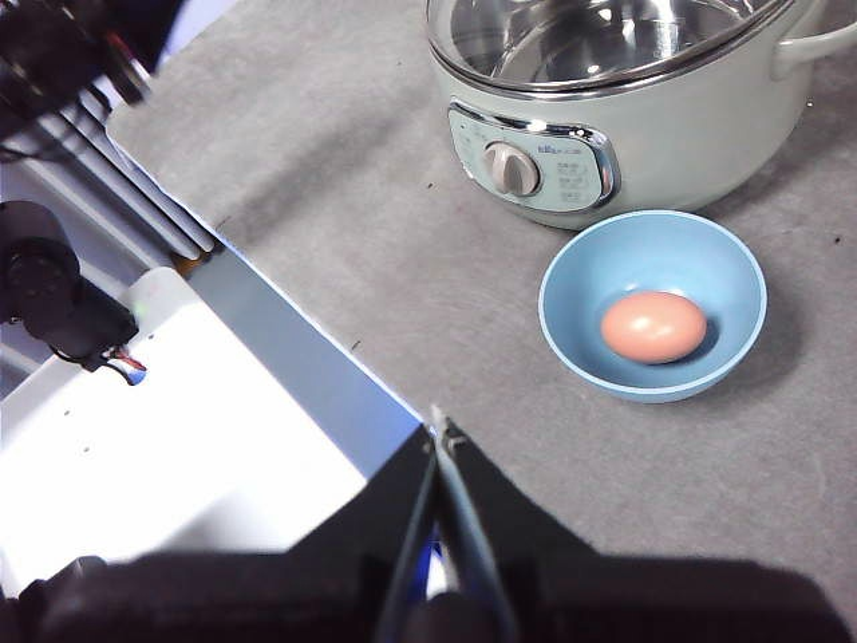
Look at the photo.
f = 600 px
Is the egg narrow enough for the robot's fingers, which open to 0.04 m?
[1] Yes
[2] No

2

In the image, should the egg move up or down to reach the lid?
[1] down
[2] up

2

